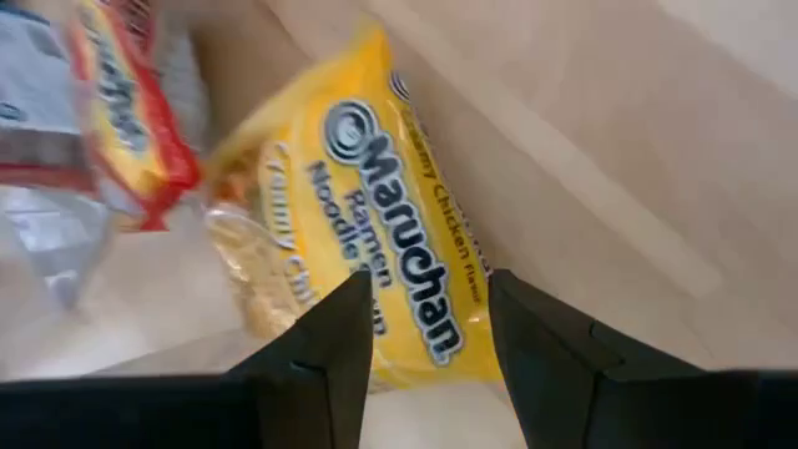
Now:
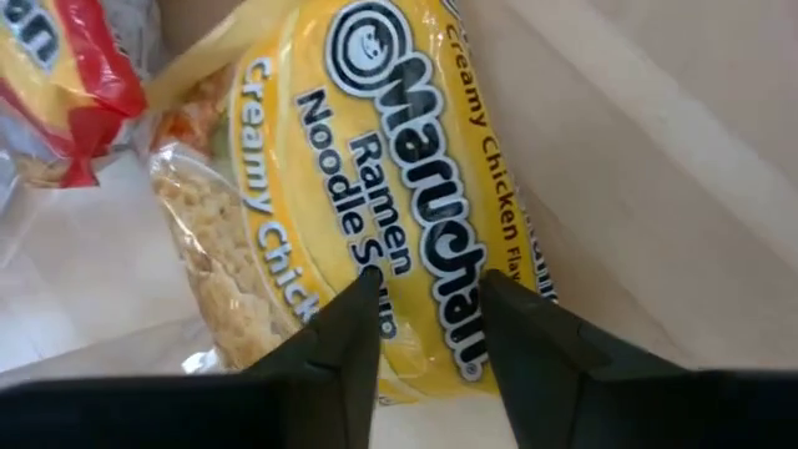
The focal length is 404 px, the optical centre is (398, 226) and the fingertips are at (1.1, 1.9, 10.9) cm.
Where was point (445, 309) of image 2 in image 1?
[419, 313]
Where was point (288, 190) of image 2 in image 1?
[306, 231]
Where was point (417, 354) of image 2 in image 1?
[401, 348]
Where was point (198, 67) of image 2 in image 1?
[238, 149]
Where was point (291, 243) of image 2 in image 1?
[308, 270]
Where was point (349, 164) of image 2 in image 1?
[345, 210]
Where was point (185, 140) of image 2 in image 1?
[231, 201]
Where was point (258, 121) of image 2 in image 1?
[281, 185]
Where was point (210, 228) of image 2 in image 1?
[250, 263]
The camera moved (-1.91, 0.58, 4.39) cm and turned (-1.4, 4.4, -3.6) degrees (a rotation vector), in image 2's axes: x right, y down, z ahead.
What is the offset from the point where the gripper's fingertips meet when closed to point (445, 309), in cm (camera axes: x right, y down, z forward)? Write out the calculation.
In image 1: (419, 313)
Lens distortion: small
Corrected for the turn = (419, 313) rotated by (1.4, -4.4, 3.6) degrees = (383, 303)
Parallax in x = 383 - 445 = -62 px
Pixels from centre = 383 - 398 = -15 px
Depth = (focal length × move right - pixels from centre × move ahead) / parallax = (404 × (-1.91) - (-15) × 4.39) / (-62) = (-771.64 - (-65.85)) / (-62) = -705.79 / (-62) = 11.4 cm
Right of the camera = (x - centre x) × depth / focal length = (445 - 398) × 11.4 / 404 = 1.3 cm
Down from the camera = (y - centre y) × depth / focal length = (309 - 226) × 11.4 / 404 = 2.3 cm
Offset = (right, down, depth) - fingertips = (1.3, 2.3, 11.4) - (1.1, 1.9, 10.9) = (0.2, 0.4, 0.5) cm
Between the fingers? yes
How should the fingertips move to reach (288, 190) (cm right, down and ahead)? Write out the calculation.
In image 1: (306, 231)
Lens distortion: small
Corrected for the turn = (306, 231) rotated by (1.4, -4.4, 3.6) degrees = (273, 214)
Parallax in y = 214 - 190 = 24 px
Pixels from centre = 214 - 226 = -12 px
Depth = (focal length × move down - pixels from centre × move ahead) / parallax = (404 × 0.58 - (-12) × 4.39) / 24 = (234.32 - (-52.68)) / 24 = 287 / 24 = 12.0 cm
Right of the camera = (x - centre x) × depth / focal length = (288 - 398) × 12.0 / 404 = -3.3 cm
Down from the camera = (y - centre y) × depth / focal length = (190 - 226) × 12.0 / 404 = -1.1 cm
Offset = (right, down, depth) - fingertips = (-3.3, -1.1, 12.0) - (1.1, 1.9, 10.9) = (-4.4, -3.0, 1.1) cm
Between the fingers? no
